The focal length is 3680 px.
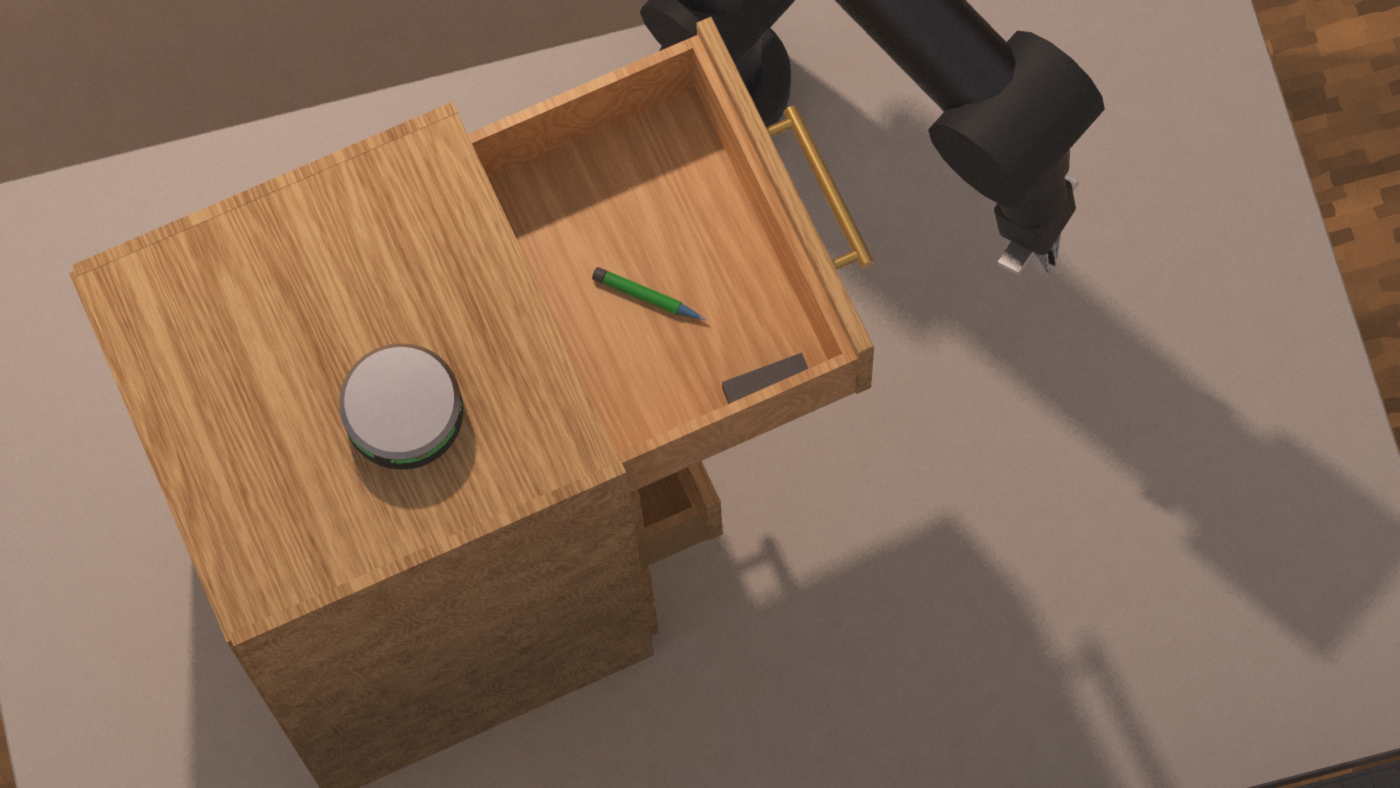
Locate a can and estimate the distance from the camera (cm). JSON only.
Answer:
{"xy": [401, 406], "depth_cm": 257.3}

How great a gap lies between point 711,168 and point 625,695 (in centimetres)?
56.3

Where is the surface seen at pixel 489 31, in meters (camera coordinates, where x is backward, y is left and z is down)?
(-3.638, 0.208, -0.358)

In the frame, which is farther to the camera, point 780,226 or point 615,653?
point 615,653

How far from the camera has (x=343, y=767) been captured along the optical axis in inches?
119.14

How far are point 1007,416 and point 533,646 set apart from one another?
0.513 meters

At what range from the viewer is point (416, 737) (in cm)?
304.1

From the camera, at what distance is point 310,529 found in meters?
2.585

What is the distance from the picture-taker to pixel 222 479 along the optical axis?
259.7 cm

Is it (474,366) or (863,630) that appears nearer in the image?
(474,366)

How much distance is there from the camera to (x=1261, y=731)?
3.113 m

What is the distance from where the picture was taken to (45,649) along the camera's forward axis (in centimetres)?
315.7

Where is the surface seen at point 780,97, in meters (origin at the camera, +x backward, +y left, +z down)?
(-3.253, -0.071, -0.262)

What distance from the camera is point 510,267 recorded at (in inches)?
103.87

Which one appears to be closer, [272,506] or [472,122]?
[272,506]

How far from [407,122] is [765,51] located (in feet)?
2.169

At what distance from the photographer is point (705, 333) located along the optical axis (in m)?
2.737

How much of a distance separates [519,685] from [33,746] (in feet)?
1.426
